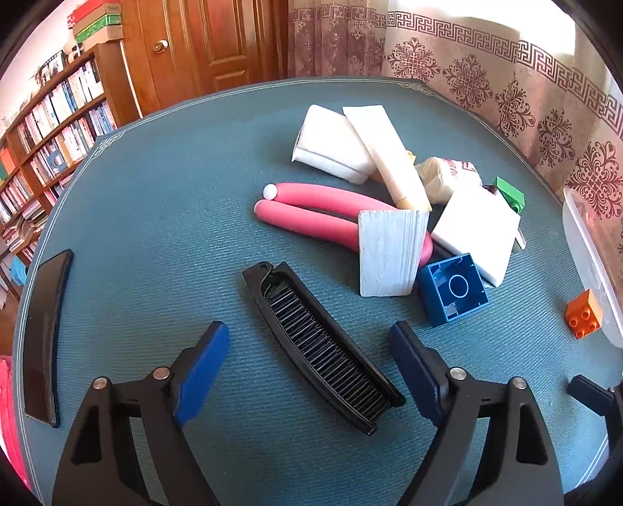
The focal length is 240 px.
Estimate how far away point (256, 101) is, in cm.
30.6
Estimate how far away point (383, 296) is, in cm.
12.7
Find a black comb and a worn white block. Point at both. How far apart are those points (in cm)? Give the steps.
Black comb: at (321, 350), depth ≈ 10.7 cm
Worn white block: at (390, 236), depth ≈ 9.8 cm
Offset across the image ≈ 6.0 cm
Depth offset = 10.7 − 9.8 = 0.9 cm
Distance = √(offset across the image² + depth offset²) = √(6.0² + 0.9²) = 6.1 cm
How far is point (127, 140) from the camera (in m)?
0.285
